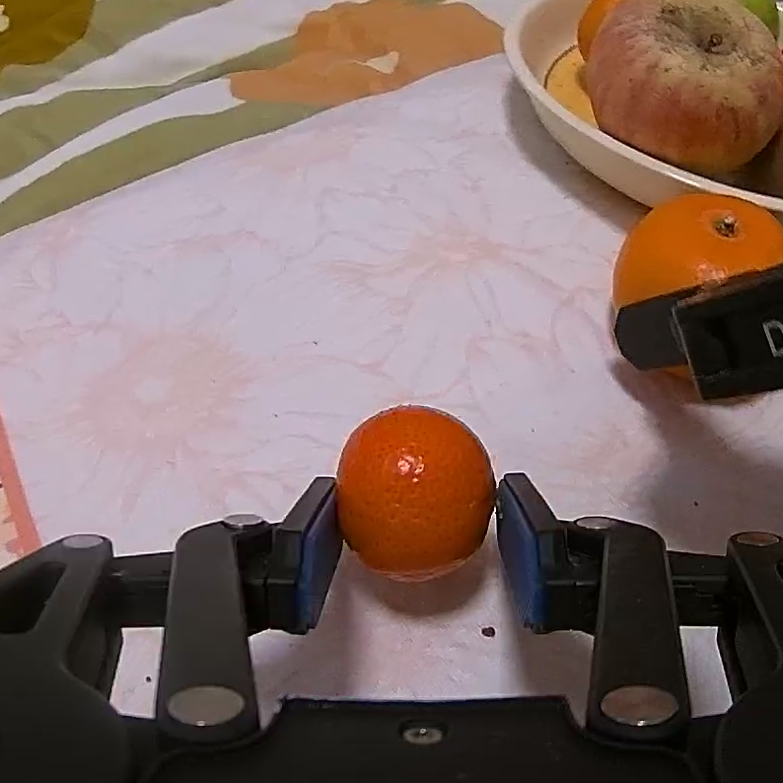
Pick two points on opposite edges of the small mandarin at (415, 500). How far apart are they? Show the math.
Actual size ≈ 3.4 cm
Edge pixels: (413, 405), (418, 579)
Size in pixels = √((418 - 413)² + (579 - 405)²) = 174 px
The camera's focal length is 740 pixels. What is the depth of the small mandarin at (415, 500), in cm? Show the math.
Distance = focal length · actual size / size in pixels = 740 · 3.4 / 174 = 14.5 cm
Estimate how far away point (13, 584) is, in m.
0.08
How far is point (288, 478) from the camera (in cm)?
18.9
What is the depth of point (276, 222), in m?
0.26
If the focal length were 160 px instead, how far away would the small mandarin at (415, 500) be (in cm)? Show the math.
Distance = focal length · actual size / size in pixels = 160 · 3.4 / 174 = 3.1 cm
